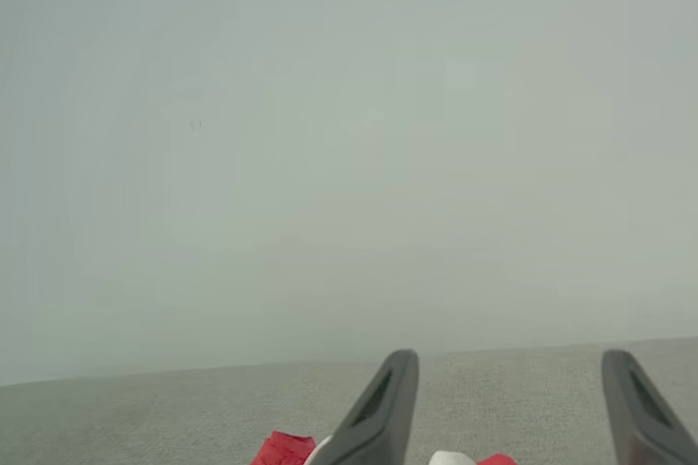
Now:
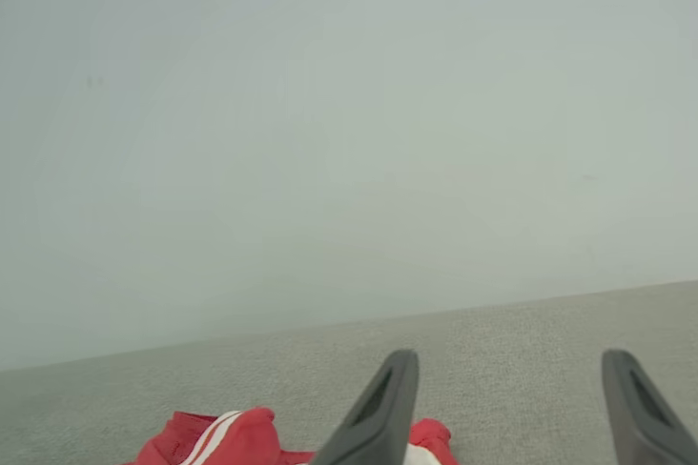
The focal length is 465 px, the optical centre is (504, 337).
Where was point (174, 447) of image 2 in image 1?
[278, 463]
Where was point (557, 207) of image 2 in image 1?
[609, 254]
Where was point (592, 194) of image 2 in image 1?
[644, 244]
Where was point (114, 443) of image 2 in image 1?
[206, 455]
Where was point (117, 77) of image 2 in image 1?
[217, 120]
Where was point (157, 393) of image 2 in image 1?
[241, 410]
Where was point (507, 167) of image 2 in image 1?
[564, 215]
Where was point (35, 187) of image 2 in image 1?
[132, 212]
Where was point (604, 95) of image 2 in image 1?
[660, 154]
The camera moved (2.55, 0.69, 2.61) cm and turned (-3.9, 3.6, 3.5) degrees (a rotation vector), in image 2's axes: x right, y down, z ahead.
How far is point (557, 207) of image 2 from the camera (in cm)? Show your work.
Same point in image 1: (609, 254)
Lens distortion: small
Corrected for the turn = (609, 254) rotated by (3.9, -3.6, -3.5) degrees = (574, 217)
Shift in x = 574 - 557 = 17 px
Pixels from centre = 574 - 504 = 70 px
Depth = (focal length · move right - pixels from centre · move ahead) / shift = (465 · 2.55 - 70 · 2.61) / 17 = (1185.75 - 182.7) / 17 = 1003.05 / 17 = 59.0 cm
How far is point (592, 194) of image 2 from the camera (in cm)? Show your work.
Same point in image 1: (644, 244)
Lens distortion: small
Corrected for the turn = (644, 244) rotated by (3.9, -3.6, -3.5) degrees = (608, 205)
Shift in x = 608 - 592 = 16 px
Pixels from centre = 608 - 504 = 104 px
Depth = (focal length · move right - pixels from centre · move ahead) / shift = (465 · 2.55 - 104 · 2.61) / 16 = (1185.75 - 271.44) / 16 = 914.31 / 16 = 57.1 cm
